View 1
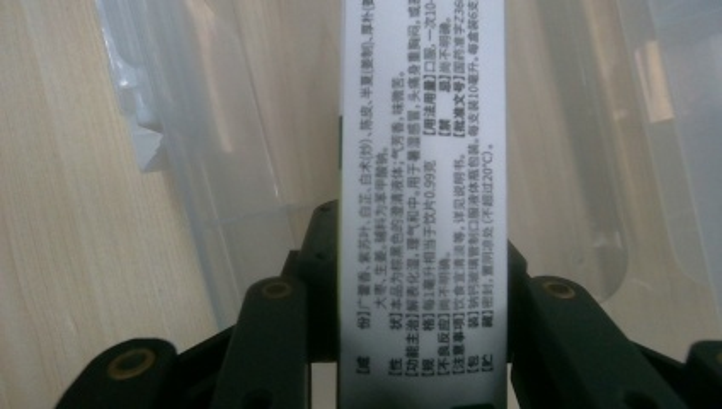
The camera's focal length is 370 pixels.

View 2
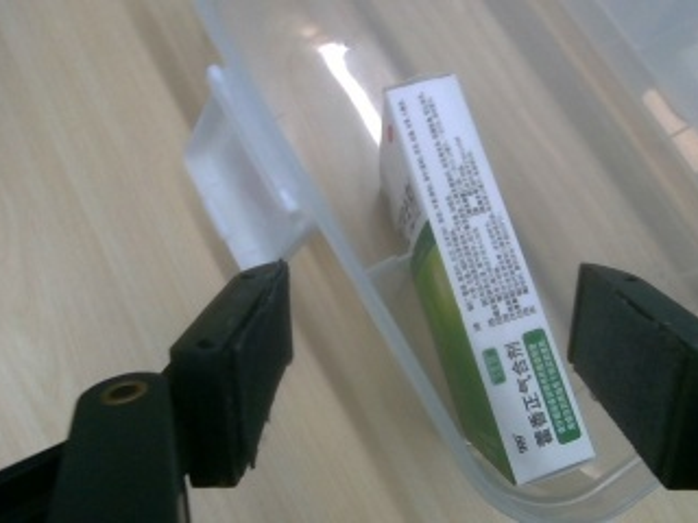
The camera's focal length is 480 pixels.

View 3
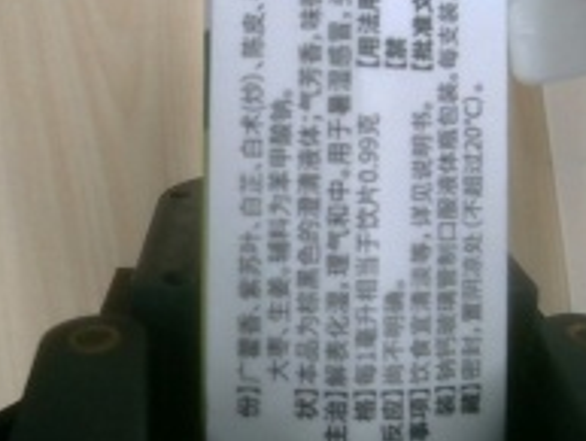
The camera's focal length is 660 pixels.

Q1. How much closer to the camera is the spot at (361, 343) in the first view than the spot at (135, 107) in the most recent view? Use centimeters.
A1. 15.9 cm

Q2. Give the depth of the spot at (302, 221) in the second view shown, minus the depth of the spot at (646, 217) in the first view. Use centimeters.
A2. -4.1 cm

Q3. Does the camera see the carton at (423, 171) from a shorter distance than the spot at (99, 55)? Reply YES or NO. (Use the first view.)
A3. YES

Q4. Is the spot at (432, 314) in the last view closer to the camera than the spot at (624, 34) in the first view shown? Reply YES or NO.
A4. YES

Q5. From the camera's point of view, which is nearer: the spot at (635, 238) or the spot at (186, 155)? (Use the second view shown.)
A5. The spot at (186, 155)

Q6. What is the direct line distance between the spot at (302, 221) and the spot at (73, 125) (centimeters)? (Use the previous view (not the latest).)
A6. 19.0 cm

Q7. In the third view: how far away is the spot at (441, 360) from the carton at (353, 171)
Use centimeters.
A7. 2.1 cm

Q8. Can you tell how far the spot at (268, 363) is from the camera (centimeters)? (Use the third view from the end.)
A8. 5.4 cm

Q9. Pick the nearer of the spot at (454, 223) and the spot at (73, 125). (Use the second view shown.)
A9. The spot at (454, 223)

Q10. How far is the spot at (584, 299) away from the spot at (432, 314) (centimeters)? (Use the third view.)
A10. 21.6 cm

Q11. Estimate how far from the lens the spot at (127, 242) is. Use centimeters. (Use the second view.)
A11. 26.1 cm

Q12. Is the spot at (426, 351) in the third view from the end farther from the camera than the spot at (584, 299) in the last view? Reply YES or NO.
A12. NO

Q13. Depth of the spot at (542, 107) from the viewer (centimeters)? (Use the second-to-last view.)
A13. 27.1 cm

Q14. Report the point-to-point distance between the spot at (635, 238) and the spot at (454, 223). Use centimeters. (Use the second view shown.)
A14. 15.8 cm

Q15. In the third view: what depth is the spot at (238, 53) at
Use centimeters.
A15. 6.6 cm

